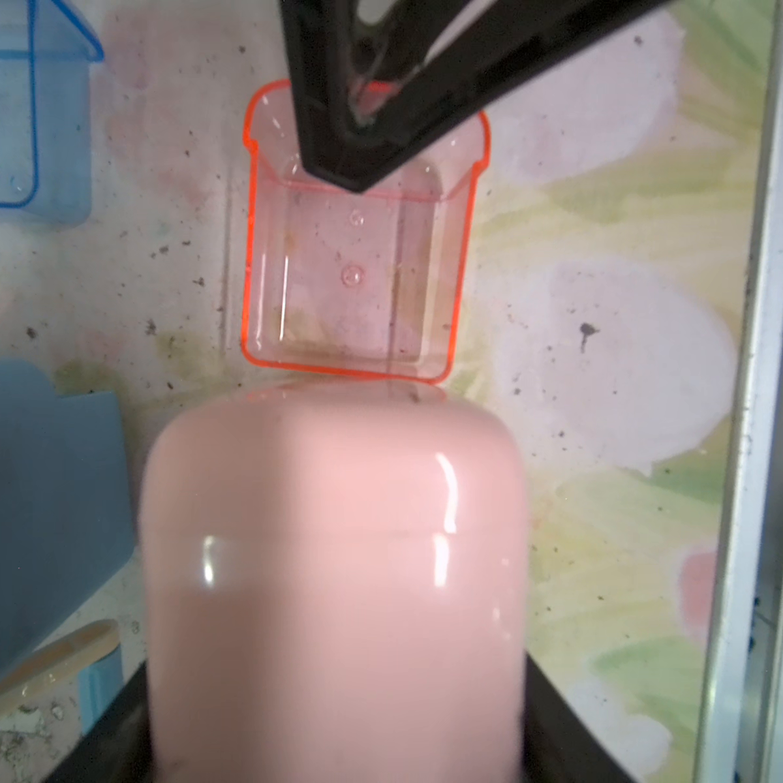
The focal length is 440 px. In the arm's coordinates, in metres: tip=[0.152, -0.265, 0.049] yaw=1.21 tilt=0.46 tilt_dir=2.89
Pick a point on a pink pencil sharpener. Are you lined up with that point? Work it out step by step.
Pink pencil sharpener: pixel (331, 543)
Going straight down, the gripper lands at: (345, 553)
Error right in the picture ≈ 0.002 m
Error up in the picture ≈ 0.033 m
Picture right, in the arm's axes = (cos(yaw), sin(yaw)) = (cos(1.21), sin(1.21)) = (0.353, 0.936)
Picture up, in the arm's axes = (-sin(yaw), cos(yaw)) = (-0.936, 0.353)
Move = error right * picture right + error up * picture up = 0.002 * (0.353, 0.936) + 0.033 * (-0.936, 0.353) = (-0.030, 0.014) m
Goal = tip + move = (0.152, -0.265) + (-0.030, 0.014) = (0.122, -0.251) m
Distance to move = sqrt((-0.030)^2 + 0.014^2) = 0.033 m
Lined up (within 0.02 m)? 0.033 >= 0.02, so no
